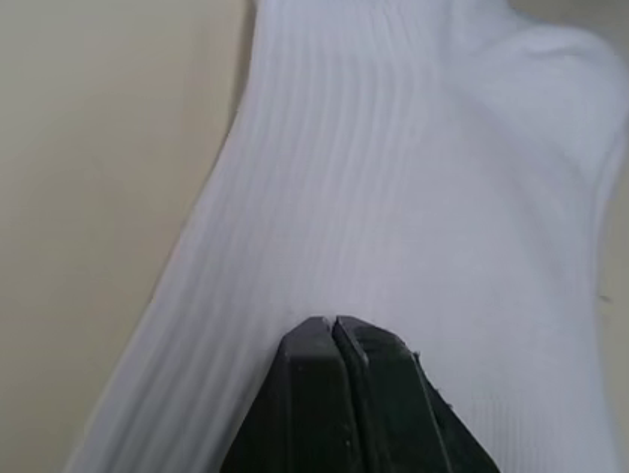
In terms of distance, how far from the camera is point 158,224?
0.12 m

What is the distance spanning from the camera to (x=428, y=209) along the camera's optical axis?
0.12 metres

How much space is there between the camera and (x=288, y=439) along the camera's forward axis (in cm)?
6.2

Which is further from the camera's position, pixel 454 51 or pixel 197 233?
pixel 454 51

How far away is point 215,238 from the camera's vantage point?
0.10 m

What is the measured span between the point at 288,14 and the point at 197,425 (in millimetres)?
97

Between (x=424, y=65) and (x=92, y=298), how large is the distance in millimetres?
90

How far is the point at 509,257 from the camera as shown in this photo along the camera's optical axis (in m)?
0.12

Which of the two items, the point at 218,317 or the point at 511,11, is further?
the point at 511,11

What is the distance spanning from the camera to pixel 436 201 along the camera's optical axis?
0.397 feet

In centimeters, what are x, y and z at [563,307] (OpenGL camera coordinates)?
(4.7, -1.4, -11.5)

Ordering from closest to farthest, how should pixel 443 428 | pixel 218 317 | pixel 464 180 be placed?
pixel 443 428 → pixel 218 317 → pixel 464 180

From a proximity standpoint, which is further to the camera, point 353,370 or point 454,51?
point 454,51

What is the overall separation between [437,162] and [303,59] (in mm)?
37

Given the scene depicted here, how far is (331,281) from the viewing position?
0.10 m

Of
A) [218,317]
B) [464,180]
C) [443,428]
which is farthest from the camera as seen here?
[464,180]

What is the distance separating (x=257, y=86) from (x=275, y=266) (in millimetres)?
45

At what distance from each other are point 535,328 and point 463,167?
3.7 centimetres

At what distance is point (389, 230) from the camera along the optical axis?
115 mm

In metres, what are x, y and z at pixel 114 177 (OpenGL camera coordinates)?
(-0.041, 0.012, -0.121)

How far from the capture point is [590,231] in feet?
0.43

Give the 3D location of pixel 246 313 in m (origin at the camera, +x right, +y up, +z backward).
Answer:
(-0.011, -0.012, -0.095)

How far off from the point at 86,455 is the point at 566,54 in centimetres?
14.2
